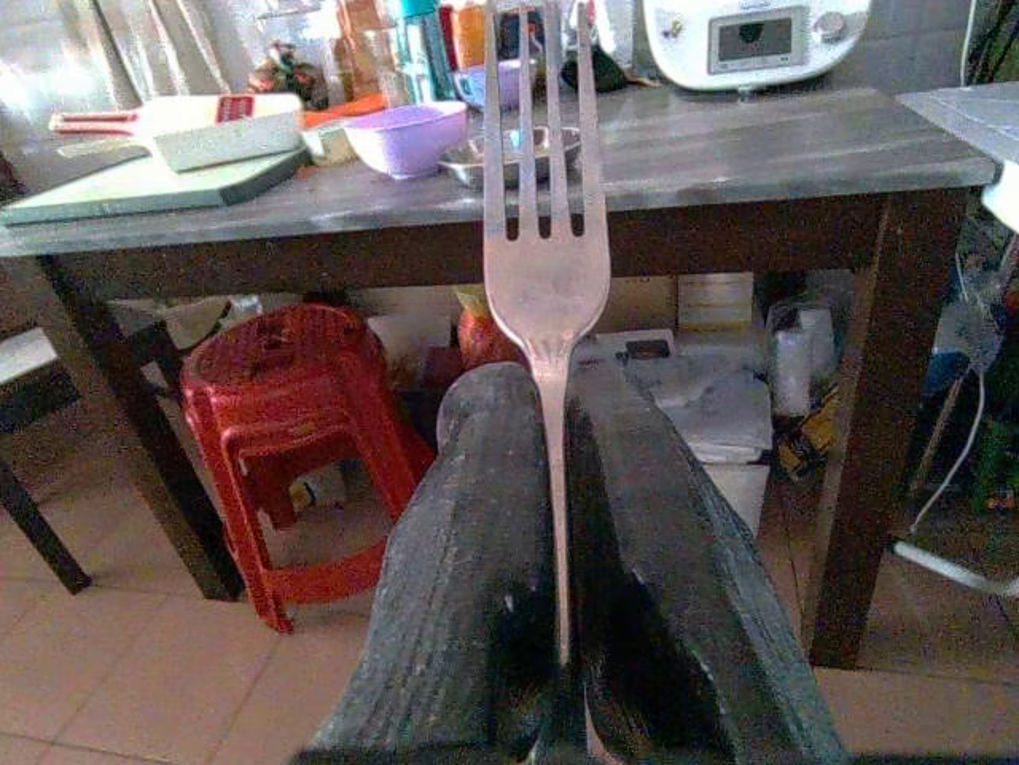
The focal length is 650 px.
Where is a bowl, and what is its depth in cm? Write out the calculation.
Pixel: (402, 142)
Opposite edges: (354, 148), (465, 135)
Size in the image = sqrt((465 - 354)^2 + (148 - 135)^2) = 112 px
True size: about 12.2 cm
Depth = focal length * true size / size in the image = 650 * 12.2 / 112 = 70.8 cm
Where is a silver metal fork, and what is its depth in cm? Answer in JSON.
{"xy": [546, 286], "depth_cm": 10.8}
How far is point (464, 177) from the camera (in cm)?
64.0
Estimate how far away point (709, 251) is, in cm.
60.1
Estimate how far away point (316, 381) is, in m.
0.927
